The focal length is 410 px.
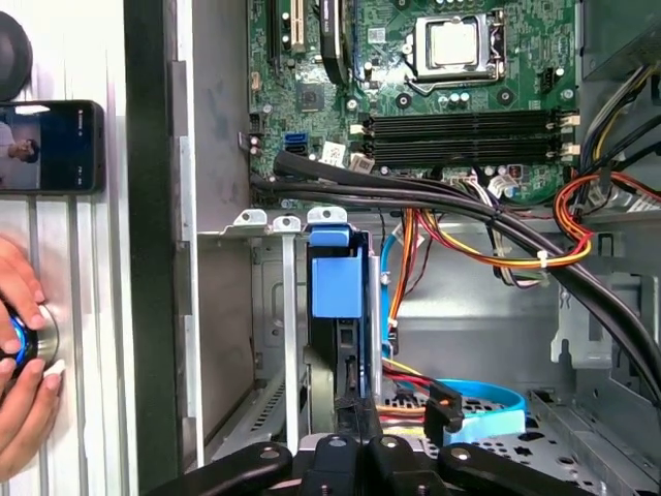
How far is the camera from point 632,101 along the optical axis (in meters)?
0.279

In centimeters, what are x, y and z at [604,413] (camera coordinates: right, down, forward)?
(18.4, 10.8, 27.1)

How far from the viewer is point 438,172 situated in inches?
11.34

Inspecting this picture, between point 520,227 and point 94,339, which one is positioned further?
point 94,339

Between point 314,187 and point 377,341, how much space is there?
4.26 inches

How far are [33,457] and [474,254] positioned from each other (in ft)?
1.399

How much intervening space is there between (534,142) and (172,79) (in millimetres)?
250

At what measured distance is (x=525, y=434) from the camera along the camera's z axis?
26.1 cm

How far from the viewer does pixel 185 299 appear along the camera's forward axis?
6.87 inches

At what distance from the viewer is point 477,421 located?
0.470 ft

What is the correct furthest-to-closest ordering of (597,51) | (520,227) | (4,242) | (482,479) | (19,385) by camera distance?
(4,242) > (19,385) > (597,51) > (520,227) > (482,479)

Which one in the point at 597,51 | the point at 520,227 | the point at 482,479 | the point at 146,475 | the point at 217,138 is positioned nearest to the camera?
the point at 482,479

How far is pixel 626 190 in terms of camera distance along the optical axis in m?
0.277

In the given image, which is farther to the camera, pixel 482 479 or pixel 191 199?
pixel 191 199

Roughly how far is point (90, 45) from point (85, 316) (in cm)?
24.1

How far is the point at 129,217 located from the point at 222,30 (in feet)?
0.566

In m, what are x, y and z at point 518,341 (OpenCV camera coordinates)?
(0.150, 0.070, 0.323)

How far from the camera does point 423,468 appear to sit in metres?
0.096

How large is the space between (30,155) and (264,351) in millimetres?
267

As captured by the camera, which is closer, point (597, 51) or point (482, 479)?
point (482, 479)

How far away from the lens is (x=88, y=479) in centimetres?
36.8

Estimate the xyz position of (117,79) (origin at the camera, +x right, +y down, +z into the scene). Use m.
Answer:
(-0.188, -0.153, 0.356)

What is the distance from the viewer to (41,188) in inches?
13.88
